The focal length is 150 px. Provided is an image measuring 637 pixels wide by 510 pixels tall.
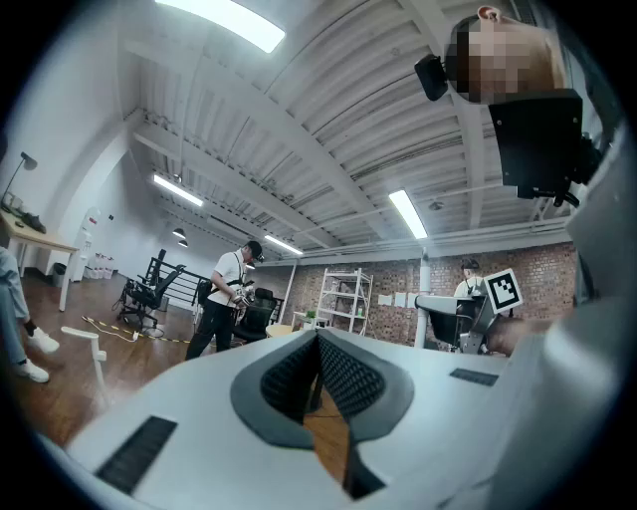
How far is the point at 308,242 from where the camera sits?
5.621 m

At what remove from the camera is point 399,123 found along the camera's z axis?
1.423m

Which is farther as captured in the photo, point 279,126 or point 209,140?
point 209,140

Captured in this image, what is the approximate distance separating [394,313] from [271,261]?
6559 millimetres

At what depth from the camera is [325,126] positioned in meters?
1.689

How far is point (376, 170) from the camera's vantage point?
2.223 meters

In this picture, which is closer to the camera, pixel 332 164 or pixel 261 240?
pixel 332 164

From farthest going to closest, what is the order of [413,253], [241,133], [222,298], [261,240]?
[261,240] > [413,253] > [241,133] > [222,298]

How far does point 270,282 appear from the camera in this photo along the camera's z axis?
7.494 meters

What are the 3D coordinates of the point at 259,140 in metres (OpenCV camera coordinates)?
(-0.977, -1.857, 2.057)

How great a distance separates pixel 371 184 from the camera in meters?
2.532

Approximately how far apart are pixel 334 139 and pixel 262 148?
1269mm

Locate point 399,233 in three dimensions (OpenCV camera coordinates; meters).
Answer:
(2.212, -0.530, 3.792)

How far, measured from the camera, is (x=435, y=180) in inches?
79.87

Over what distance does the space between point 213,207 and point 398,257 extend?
231.82 inches

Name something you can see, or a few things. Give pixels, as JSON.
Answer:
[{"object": "dustpan handle", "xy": [94, 351]}]

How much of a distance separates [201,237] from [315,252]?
537.7 cm

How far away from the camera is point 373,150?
1918mm
